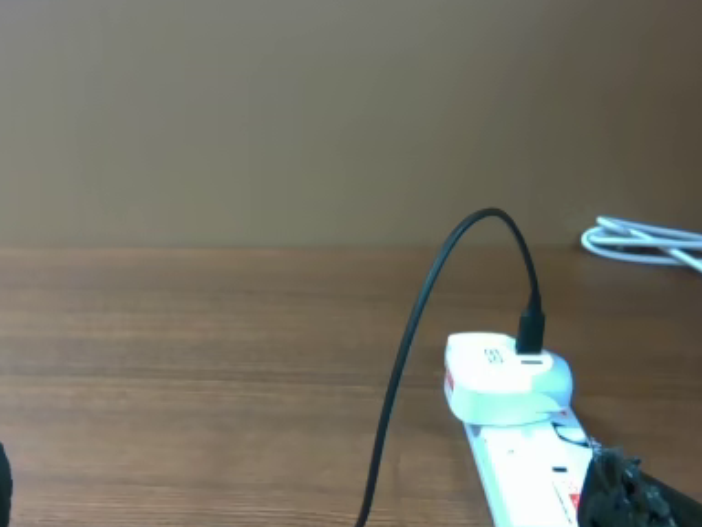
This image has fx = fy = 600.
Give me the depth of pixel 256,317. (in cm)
49.4
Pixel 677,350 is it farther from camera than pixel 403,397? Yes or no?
Yes.
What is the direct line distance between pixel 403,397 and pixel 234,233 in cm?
29.3
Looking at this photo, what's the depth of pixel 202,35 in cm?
53.6
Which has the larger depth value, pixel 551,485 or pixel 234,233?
pixel 234,233
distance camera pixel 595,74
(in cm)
58.4
